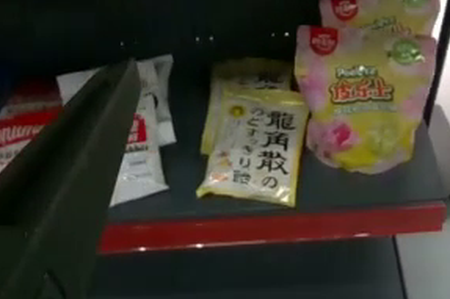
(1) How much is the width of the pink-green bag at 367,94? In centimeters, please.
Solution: 15.6 centimeters
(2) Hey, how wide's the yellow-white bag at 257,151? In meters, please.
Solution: 0.121 meters
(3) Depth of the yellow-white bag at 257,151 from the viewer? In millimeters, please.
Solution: 732 millimeters
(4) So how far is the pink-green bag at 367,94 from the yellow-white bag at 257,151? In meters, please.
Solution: 0.180 meters
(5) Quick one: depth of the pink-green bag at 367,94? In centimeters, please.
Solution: 66.3 centimeters
